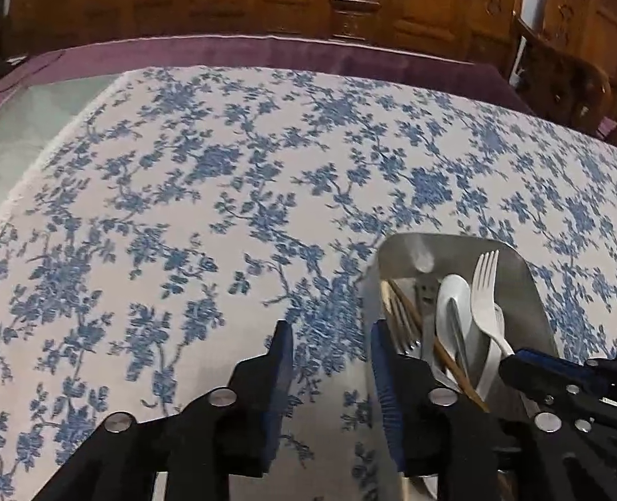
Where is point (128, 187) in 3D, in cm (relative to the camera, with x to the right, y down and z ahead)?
(-18.7, -6.4, 32.3)

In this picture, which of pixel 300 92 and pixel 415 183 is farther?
pixel 300 92

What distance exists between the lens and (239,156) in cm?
36.6

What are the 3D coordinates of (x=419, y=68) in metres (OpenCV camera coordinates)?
(0.316, -0.531, 0.886)

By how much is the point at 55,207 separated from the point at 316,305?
0.288m

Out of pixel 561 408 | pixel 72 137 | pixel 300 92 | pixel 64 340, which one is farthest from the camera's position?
pixel 300 92

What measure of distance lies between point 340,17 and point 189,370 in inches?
44.75

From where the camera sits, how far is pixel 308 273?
0.905ft

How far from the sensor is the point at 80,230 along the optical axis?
0.281 meters

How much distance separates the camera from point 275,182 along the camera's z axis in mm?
343

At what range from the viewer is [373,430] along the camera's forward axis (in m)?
0.201

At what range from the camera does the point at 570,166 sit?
0.441m

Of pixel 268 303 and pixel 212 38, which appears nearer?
pixel 268 303

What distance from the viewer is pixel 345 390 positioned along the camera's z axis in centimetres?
21.8

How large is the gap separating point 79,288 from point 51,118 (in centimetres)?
36.2

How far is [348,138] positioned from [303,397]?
30.2 cm

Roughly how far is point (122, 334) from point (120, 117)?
0.328m

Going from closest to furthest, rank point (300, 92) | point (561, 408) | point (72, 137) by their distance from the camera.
point (561, 408), point (72, 137), point (300, 92)

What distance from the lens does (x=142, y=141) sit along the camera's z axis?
37.5cm

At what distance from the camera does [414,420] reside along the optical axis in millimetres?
75

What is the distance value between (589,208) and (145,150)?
0.588 m

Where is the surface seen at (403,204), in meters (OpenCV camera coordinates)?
(0.094, -0.045, 0.336)

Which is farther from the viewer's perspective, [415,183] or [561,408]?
[415,183]
